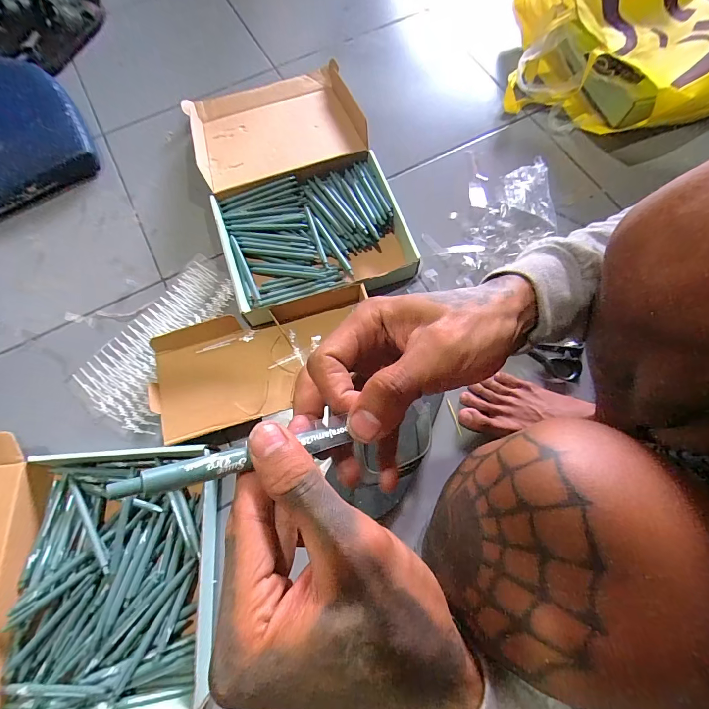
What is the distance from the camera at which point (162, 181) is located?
708 mm

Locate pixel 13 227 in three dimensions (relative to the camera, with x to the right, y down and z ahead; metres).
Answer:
(-0.635, -0.237, 0.671)

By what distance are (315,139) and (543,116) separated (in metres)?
0.45

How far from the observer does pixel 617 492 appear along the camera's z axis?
12.7 cm

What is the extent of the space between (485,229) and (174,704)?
2.620 ft

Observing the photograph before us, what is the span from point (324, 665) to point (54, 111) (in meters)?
0.95

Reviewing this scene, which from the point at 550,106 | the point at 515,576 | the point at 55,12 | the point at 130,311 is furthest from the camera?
the point at 55,12

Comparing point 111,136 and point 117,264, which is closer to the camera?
point 117,264

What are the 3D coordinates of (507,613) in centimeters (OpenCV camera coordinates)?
(5.7, 9.6, 13.4)

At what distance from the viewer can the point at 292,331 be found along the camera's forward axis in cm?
59.5

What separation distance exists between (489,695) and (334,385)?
136 millimetres

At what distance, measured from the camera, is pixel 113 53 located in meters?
0.90

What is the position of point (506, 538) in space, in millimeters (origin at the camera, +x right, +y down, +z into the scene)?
(59, 71, 140)

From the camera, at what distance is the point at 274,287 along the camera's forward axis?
61.6 centimetres

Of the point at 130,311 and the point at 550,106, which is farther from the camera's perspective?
the point at 550,106

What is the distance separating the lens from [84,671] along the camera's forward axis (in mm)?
431

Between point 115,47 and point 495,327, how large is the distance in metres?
1.22

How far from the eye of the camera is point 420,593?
0.14m

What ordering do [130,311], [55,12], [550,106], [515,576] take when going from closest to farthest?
[515,576] < [130,311] < [550,106] < [55,12]

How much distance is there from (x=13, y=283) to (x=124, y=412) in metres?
0.33

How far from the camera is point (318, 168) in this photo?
654 millimetres

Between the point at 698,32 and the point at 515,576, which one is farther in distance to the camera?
the point at 698,32

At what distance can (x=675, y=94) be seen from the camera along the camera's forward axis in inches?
23.32
